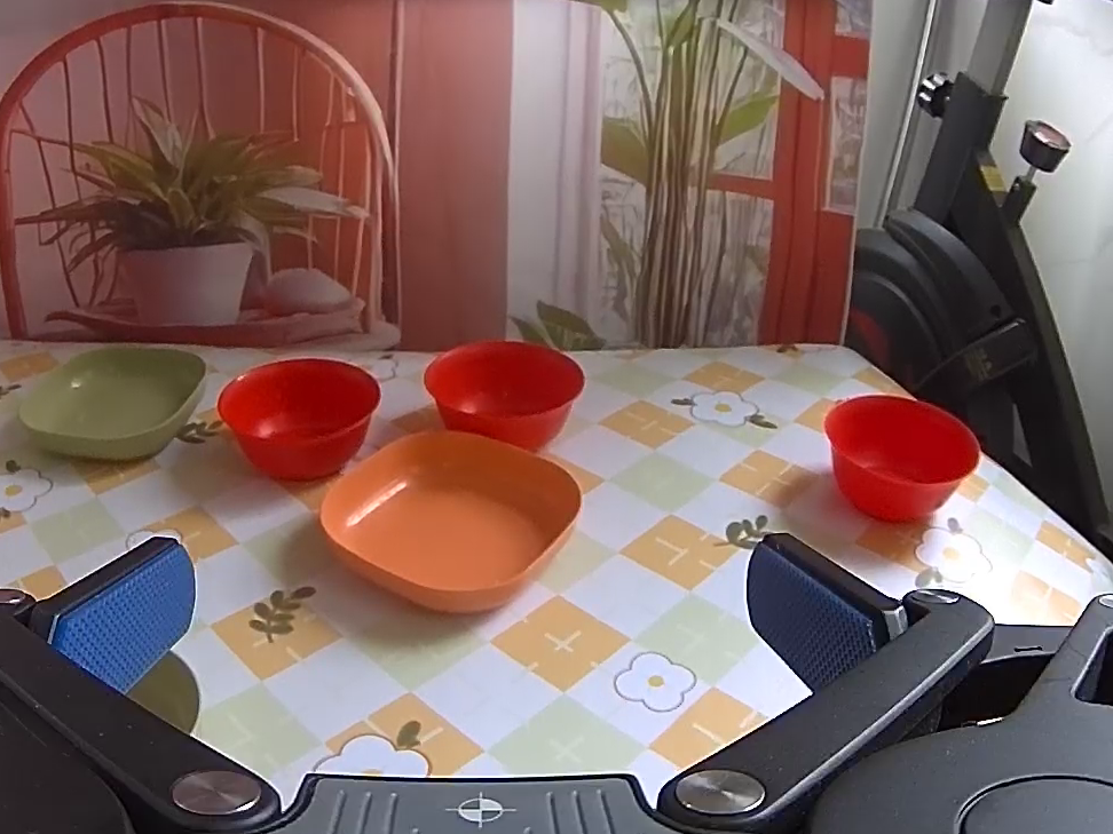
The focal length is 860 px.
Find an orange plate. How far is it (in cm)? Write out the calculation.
Pixel: (449, 521)
Endpoints: (353, 467), (544, 563)
Size in the image = √((544 − 353)² + (563 − 467)²) = 214 px
Actual size ≈ 14.4 cm
Depth = focal length × actual size / size in the image = 860 × 14.4 / 214 = 57.9 cm
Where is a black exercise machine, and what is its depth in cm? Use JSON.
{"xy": [952, 309], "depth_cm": 87.6}
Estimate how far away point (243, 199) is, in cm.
84.2
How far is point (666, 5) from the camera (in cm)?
79.9
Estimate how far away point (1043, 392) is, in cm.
75.3
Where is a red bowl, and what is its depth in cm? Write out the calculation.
Pixel: (506, 391)
Endpoints: (427, 368), (571, 407)
Size in the image = √((571 − 427)² + (407 − 368)²) = 149 px
Actual size ≈ 11.5 cm
Depth = focal length × actual size / size in the image = 860 × 11.5 / 149 = 66.4 cm
